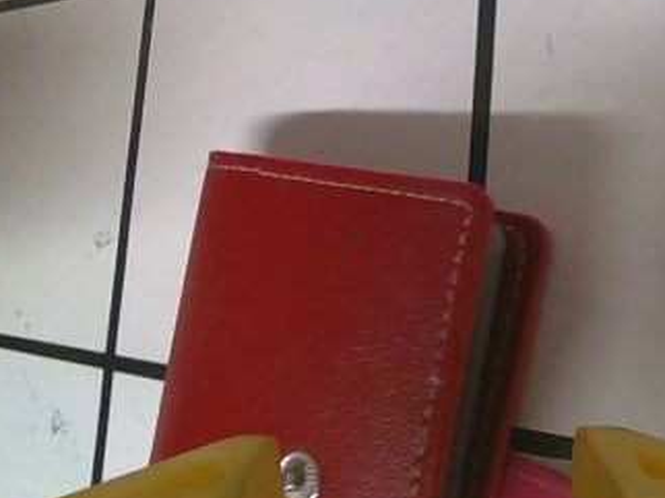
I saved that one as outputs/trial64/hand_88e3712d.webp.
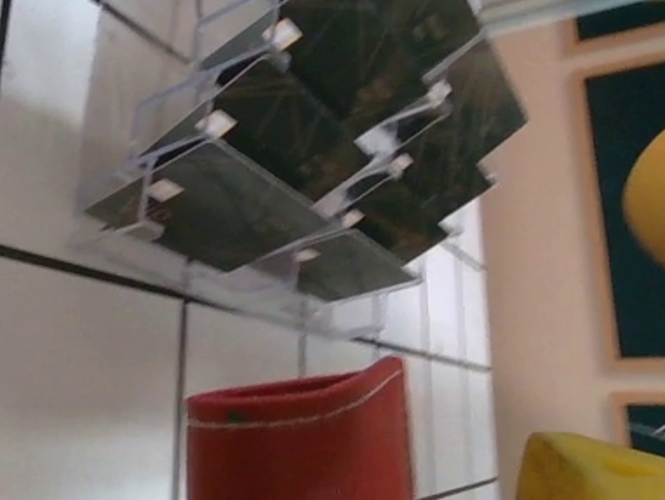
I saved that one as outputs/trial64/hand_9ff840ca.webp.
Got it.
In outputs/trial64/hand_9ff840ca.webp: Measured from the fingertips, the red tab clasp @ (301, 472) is 2 cm away.
